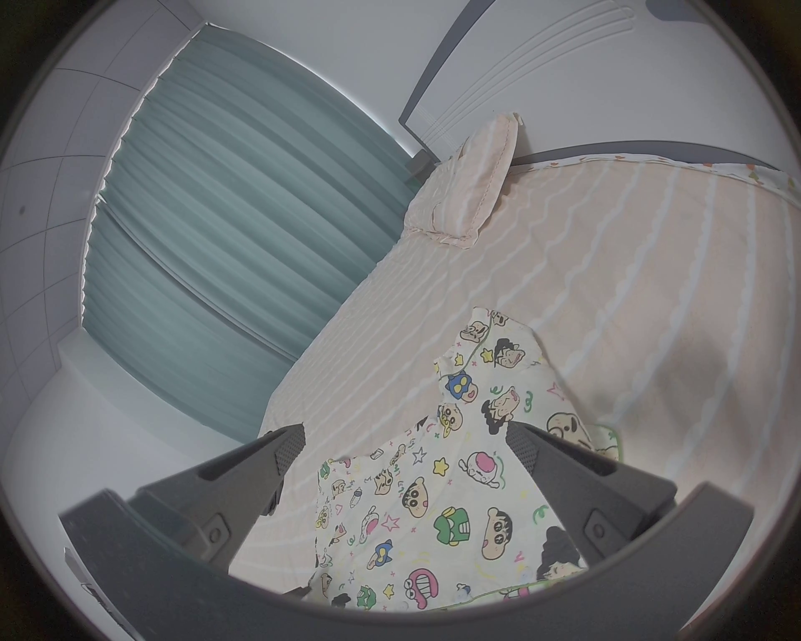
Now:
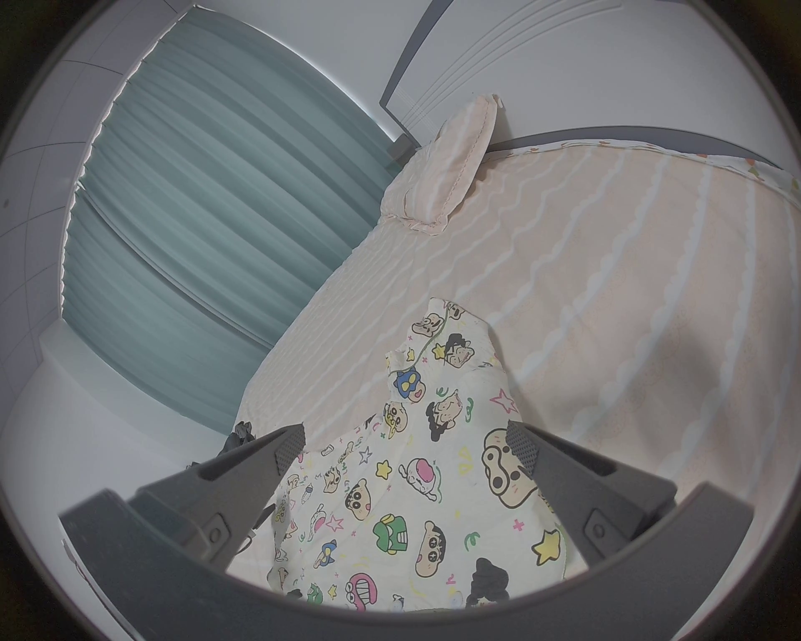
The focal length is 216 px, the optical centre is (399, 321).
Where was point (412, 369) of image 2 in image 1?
[462, 373]
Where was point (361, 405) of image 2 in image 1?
[410, 409]
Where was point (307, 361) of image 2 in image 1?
[341, 371]
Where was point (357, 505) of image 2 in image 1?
[414, 503]
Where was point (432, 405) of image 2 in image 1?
[487, 402]
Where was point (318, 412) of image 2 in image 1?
[360, 418]
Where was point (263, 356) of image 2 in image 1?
[287, 368]
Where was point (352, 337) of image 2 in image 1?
[391, 347]
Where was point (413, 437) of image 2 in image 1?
[470, 433]
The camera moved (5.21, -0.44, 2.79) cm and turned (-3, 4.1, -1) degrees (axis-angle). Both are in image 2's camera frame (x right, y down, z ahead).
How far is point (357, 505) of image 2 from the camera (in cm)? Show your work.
In image 1: (414, 503)
Lens distortion: too large to triangulate
Estimated depth ≈ 22.4 cm
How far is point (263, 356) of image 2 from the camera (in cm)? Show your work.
In image 1: (287, 368)
Lens distortion: too large to triangulate
Estimated depth ≈ 163.4 cm
